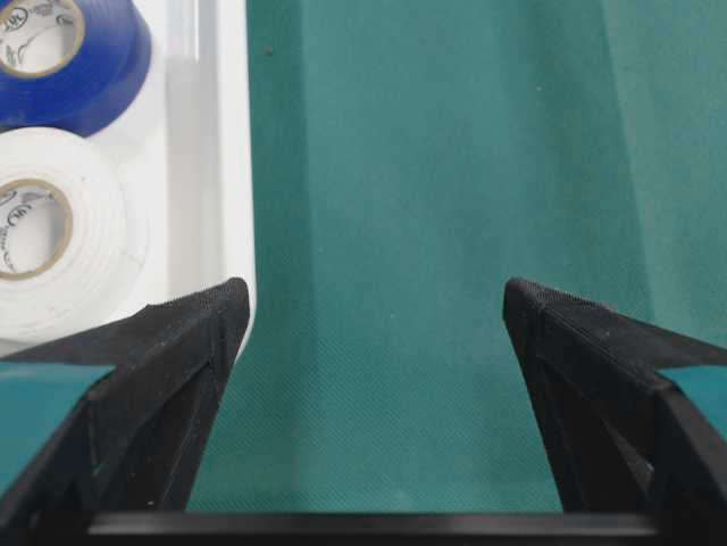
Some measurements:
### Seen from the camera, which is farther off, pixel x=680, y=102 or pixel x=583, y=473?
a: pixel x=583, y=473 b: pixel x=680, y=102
b

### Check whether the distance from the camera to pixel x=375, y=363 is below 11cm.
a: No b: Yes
a

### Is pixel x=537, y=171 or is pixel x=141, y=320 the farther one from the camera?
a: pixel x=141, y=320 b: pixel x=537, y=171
b

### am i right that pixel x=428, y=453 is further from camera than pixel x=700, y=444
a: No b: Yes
b

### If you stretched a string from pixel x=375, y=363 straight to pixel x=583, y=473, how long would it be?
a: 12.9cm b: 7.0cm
a

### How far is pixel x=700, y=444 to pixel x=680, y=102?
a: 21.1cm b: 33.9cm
a

